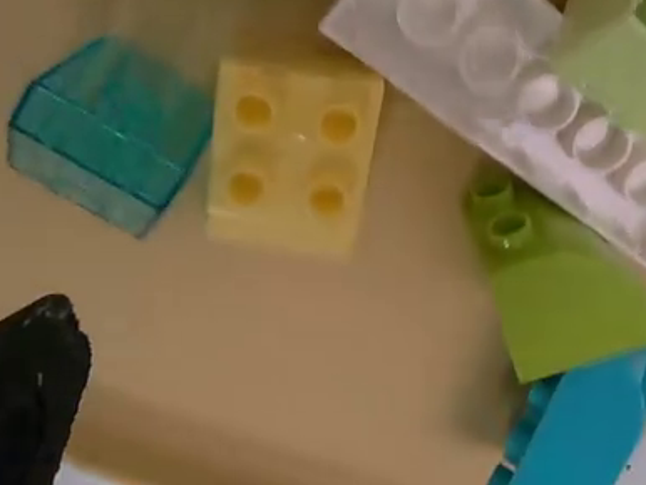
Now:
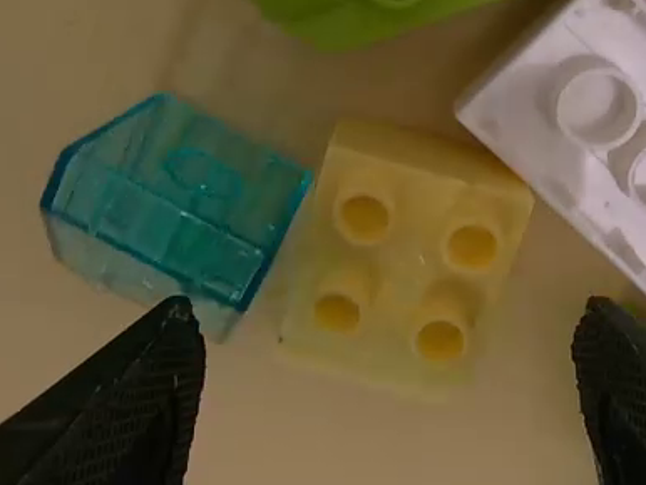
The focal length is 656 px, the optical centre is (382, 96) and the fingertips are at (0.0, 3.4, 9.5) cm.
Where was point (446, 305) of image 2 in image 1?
[327, 174]
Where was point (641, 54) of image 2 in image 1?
out of view
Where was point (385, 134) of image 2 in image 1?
[268, 50]
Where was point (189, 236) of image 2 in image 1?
[120, 150]
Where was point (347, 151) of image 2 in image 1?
[234, 65]
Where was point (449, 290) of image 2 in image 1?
[327, 161]
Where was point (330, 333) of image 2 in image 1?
[243, 204]
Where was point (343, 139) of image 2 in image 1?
[231, 56]
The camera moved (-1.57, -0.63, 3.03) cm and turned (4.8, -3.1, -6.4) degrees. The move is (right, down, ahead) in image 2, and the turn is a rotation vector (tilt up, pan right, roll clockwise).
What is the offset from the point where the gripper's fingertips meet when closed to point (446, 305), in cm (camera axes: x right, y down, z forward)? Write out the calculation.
Match in image 1: (327, 174)
Lens distortion: small
With the camera's turn undone = (327, 174) rotated by (-4.8, 3.1, 6.4) degrees = (351, 225)
Shift in x = 351 - 446 = -95 px
Pixels from centre = 351 - 382 = -31 px
Depth = (focal length · move right - pixels from centre · move ahead) / shift = (656 · (-1.57) - (-31) · 3.03) / (-95) = (-1029.92 - (-93.93)) / (-95) = -935.99 / (-95) = 9.9 cm
Right of the camera = (x - centre x) · depth / focal length = (446 - 382) · 9.9 / 656 = 1.0 cm
Down from the camera = (y - centre y) · depth / focal length = (305 - 96) · 9.9 / 656 = 3.2 cm
From the fingertips = (right, down, depth) - fingertips = (1.0, 3.2, 9.9) - (0.0, 3.4, 9.5) = (1.0, -0.2, 0.4) cm
Would the fingertips close on that exact spot? yes
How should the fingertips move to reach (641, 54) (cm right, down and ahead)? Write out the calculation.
Match in image 1: out of view, so can't triangulate
Depth ≈ 9.7 cm
Right of the camera = (x - centre x) · depth / focal length = (641 - 382) · 9.7 / 656 = 3.8 cm
Down from the camera = (y - centre y) · depth / focal length = (54 - 96) · 9.7 / 656 = -0.6 cm
From the fingertips = (right, down, depth) - fingertips = (3.8, -0.6, 9.7) - (0.0, 3.4, 9.5) = (3.8, -4.0, 0.2) cm
Would the fingertips close on that exact spot? no
